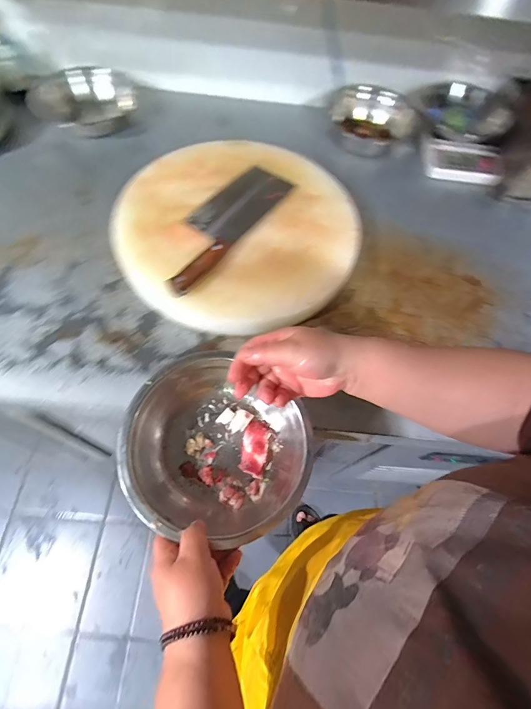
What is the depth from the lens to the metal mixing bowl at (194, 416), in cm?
41.5
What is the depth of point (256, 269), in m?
0.599
